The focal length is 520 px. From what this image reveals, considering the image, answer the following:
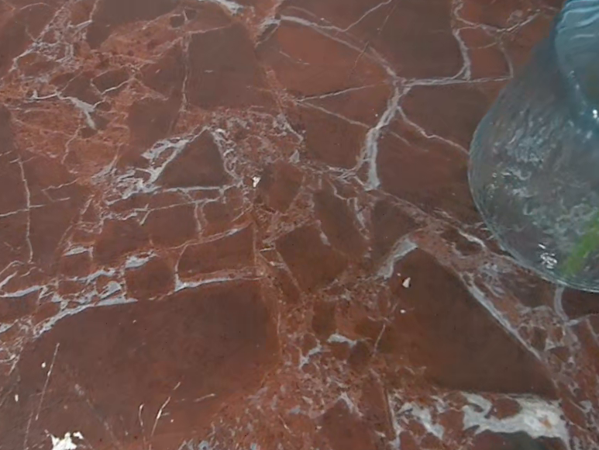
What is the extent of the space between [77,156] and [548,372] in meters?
0.292

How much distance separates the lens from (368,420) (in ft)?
0.926

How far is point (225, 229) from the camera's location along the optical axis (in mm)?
310

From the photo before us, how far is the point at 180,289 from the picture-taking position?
294 millimetres

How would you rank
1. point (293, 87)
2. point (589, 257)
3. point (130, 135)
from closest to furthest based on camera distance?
1. point (589, 257)
2. point (130, 135)
3. point (293, 87)

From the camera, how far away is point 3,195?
30.1 centimetres

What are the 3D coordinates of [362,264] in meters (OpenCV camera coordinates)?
(0.034, 0.020, 0.311)

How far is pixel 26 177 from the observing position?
0.307 meters

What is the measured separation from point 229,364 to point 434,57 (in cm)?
23.9

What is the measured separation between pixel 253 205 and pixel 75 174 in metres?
0.112

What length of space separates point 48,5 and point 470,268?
33.3 centimetres

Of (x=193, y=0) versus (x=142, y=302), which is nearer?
(x=142, y=302)

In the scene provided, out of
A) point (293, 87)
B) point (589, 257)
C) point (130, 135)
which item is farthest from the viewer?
point (293, 87)

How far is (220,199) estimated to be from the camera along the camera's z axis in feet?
1.036

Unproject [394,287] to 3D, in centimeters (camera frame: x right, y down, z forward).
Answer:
(5.1, 3.1, 30.8)

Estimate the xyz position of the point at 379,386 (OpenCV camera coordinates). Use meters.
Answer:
(0.039, 0.076, 0.289)

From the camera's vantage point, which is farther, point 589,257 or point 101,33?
point 101,33

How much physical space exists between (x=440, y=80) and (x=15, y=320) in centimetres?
30.1

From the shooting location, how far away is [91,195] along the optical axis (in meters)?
0.308

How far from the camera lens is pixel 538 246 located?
300 millimetres

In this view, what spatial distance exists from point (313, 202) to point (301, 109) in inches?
2.48

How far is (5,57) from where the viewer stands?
33.6cm

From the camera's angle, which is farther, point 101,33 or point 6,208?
point 101,33
